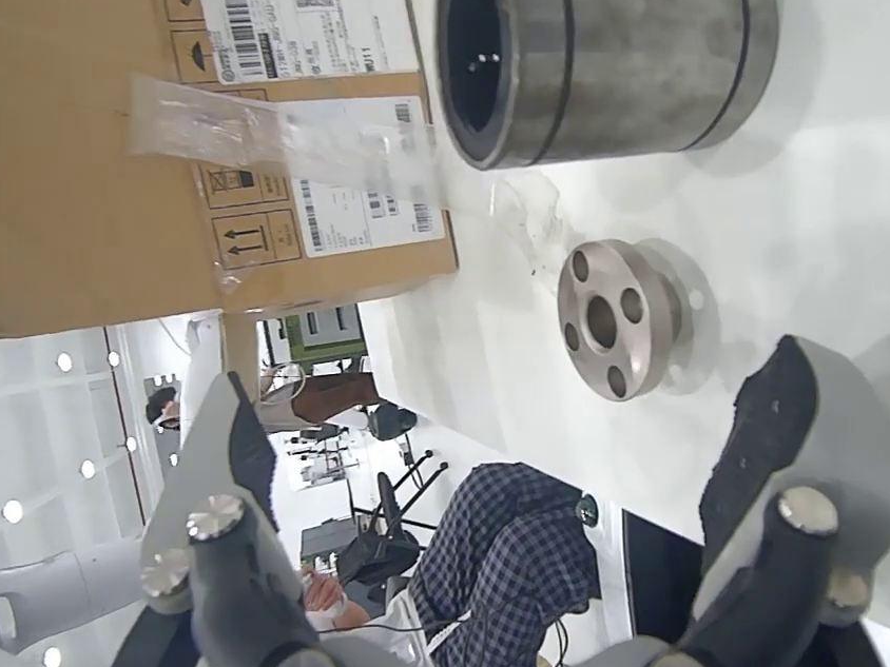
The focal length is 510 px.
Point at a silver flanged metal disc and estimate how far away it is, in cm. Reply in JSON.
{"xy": [617, 309], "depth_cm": 16.3}
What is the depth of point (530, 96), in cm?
9.9
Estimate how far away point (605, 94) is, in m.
0.106
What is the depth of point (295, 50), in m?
0.317
